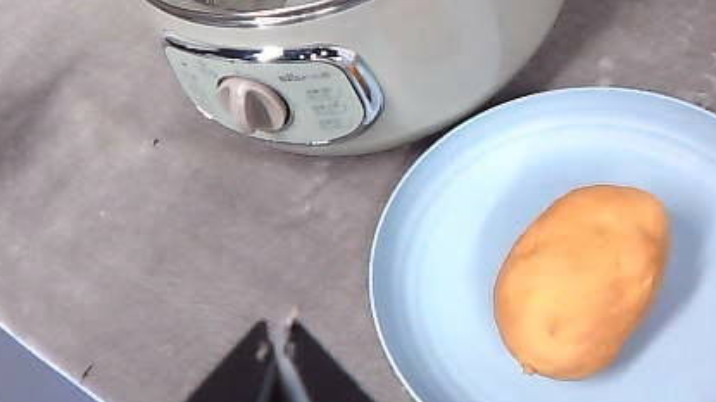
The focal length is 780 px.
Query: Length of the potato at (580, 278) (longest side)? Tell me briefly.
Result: I'd guess 9.0 centimetres.
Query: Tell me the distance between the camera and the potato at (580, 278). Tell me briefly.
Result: 32.5 centimetres or so.
